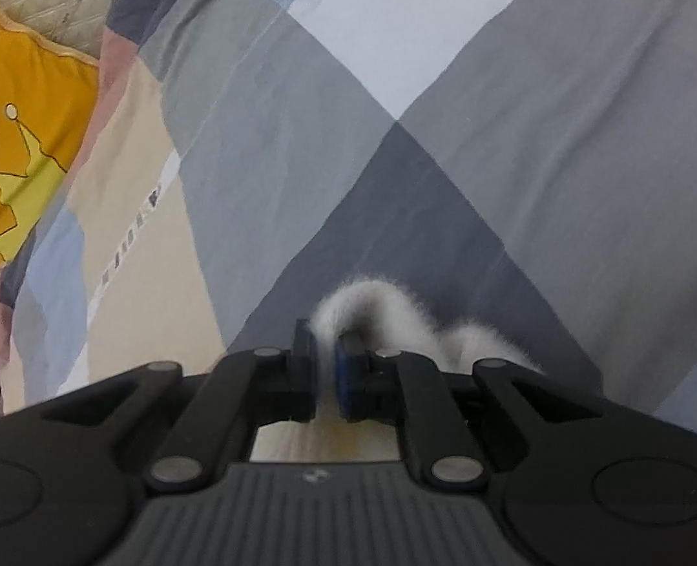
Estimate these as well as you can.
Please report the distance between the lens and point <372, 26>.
10.1 in
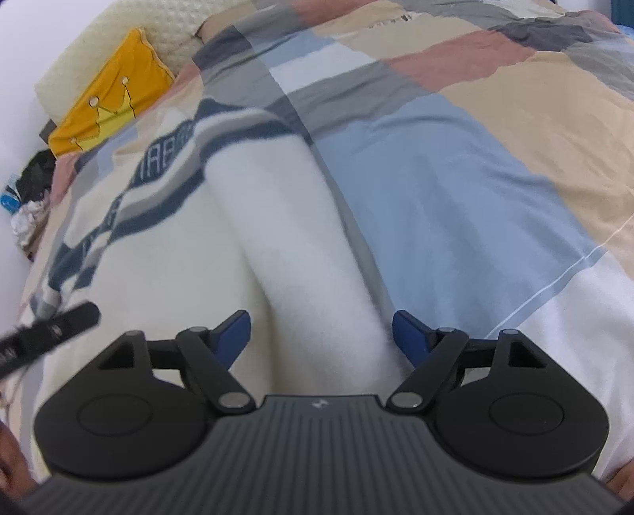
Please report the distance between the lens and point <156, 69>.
31.3 in
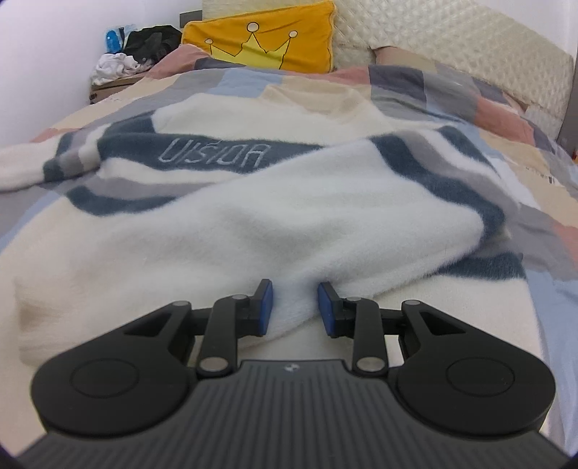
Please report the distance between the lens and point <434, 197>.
8.0 in
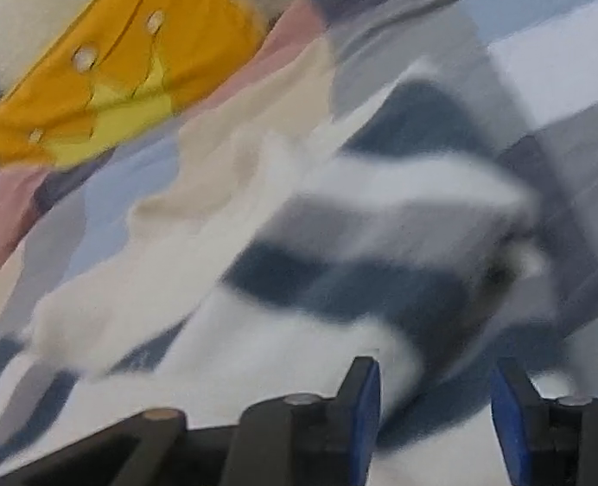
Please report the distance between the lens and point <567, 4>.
20.8 in
